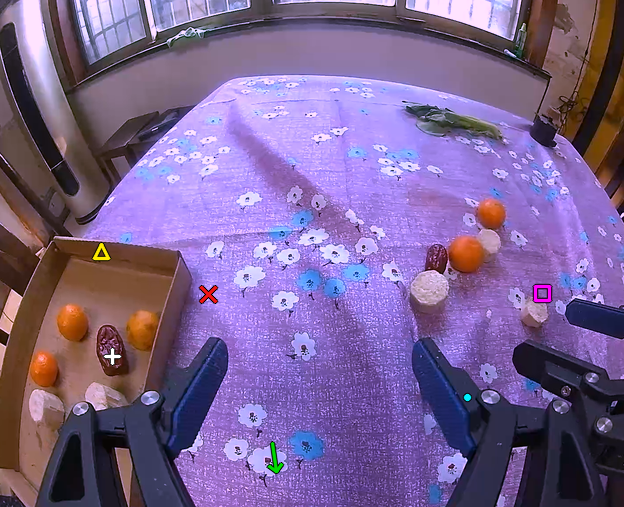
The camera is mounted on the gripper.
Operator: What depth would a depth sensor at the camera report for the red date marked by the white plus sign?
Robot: 16.3 centimetres
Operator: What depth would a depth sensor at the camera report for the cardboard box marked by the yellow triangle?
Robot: 22.0 centimetres
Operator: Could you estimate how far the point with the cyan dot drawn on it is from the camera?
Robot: 6.7 centimetres
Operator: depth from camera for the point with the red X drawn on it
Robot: 22.6 centimetres
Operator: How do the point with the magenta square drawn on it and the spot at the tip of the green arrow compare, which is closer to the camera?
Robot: the spot at the tip of the green arrow
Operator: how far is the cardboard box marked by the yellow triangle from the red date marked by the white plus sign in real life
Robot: 11.8 centimetres
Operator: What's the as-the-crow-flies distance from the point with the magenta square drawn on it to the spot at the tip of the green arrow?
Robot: 29.8 centimetres
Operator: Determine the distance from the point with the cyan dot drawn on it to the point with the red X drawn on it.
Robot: 21.2 centimetres
